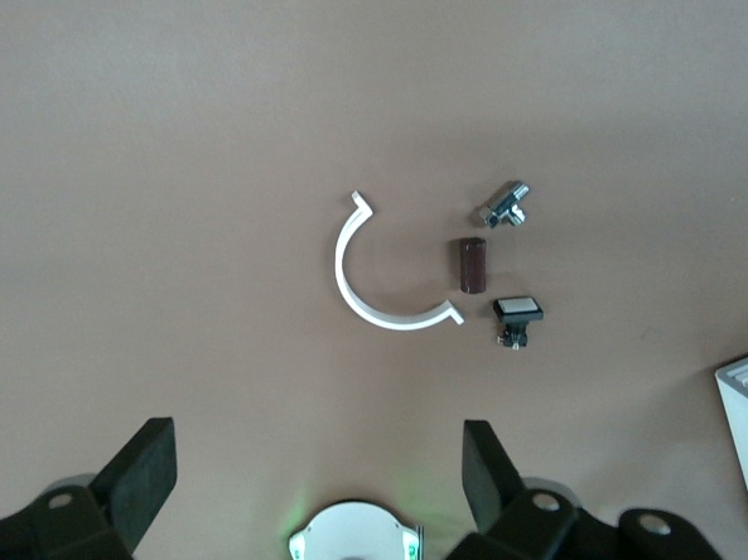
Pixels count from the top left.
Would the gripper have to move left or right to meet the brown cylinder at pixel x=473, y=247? right
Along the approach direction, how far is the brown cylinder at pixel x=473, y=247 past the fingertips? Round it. around 39 cm
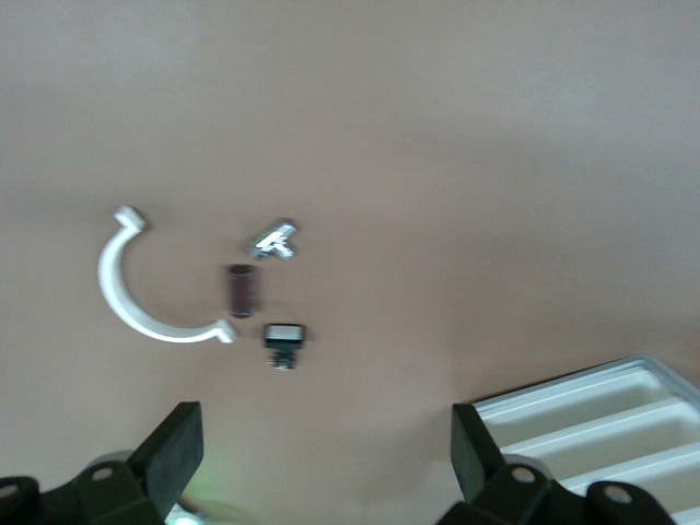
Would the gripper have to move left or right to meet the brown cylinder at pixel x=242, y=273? left
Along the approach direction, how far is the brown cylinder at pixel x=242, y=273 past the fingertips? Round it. around 34 cm
